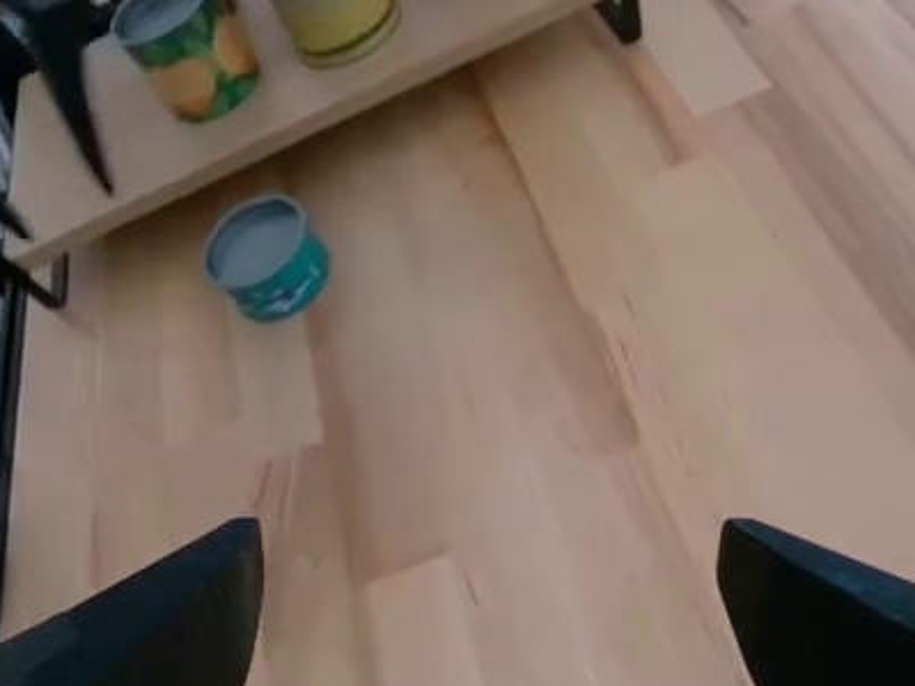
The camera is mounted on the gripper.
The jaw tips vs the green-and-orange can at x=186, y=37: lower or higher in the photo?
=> lower
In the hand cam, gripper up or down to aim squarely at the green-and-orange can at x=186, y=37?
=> up
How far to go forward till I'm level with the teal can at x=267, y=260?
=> approximately 0.313 m
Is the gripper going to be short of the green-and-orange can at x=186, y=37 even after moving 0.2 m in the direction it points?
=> yes
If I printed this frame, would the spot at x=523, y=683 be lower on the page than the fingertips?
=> yes
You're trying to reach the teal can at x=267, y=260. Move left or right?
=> left
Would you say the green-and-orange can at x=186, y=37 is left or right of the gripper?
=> left
